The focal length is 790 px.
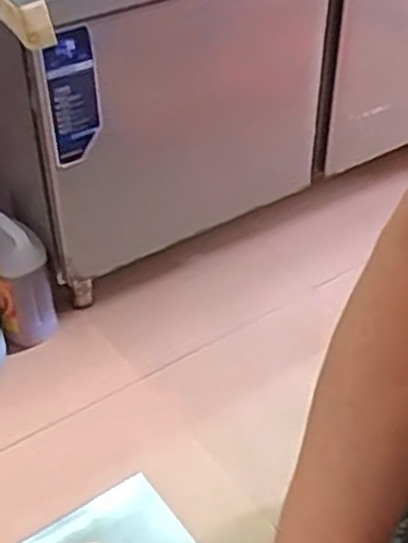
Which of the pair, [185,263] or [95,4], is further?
[185,263]

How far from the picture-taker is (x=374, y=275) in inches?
14.46

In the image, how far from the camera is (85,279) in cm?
169.2

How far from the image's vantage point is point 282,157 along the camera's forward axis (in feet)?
6.257

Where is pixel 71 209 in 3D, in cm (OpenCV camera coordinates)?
(-26.3, -12.3, 157.6)

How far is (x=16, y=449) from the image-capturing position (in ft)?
5.086

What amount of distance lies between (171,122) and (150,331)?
0.459 metres

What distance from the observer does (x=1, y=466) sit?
1523mm

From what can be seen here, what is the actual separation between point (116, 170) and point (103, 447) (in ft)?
1.839

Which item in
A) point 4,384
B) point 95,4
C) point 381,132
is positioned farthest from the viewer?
point 381,132

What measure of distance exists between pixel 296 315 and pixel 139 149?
0.525 m

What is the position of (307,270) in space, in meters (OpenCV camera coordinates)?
(0.248, -0.002, 1.868)

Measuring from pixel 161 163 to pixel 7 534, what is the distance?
31.63 inches

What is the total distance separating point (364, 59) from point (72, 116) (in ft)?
2.348

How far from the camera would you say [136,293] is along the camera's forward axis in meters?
1.825

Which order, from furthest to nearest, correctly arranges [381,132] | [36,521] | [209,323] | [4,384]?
1. [381,132]
2. [209,323]
3. [4,384]
4. [36,521]

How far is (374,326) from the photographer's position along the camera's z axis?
0.346 meters

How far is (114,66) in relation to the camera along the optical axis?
4.687ft

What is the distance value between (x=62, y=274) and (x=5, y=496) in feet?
1.505

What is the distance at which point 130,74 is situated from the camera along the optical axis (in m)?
1.473

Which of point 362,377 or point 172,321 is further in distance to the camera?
point 172,321

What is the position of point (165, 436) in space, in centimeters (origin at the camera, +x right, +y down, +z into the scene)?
(-8.0, 33.8, 160.9)

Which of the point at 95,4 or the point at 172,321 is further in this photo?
the point at 172,321
